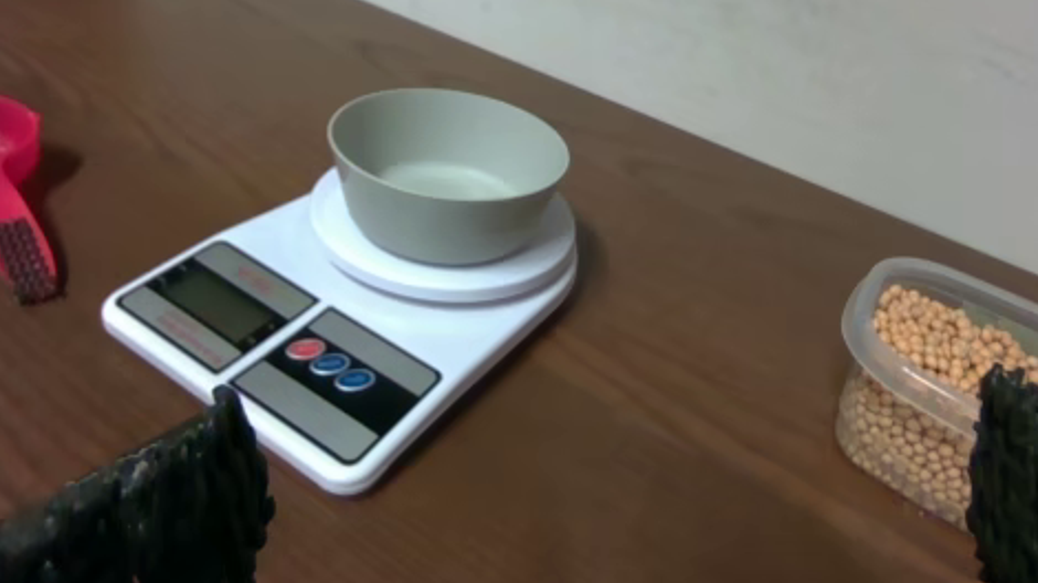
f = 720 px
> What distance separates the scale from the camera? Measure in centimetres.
32.1 centimetres
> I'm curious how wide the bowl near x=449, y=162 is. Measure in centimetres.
10.9 centimetres
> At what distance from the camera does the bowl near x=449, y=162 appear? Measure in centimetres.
41.5 centimetres
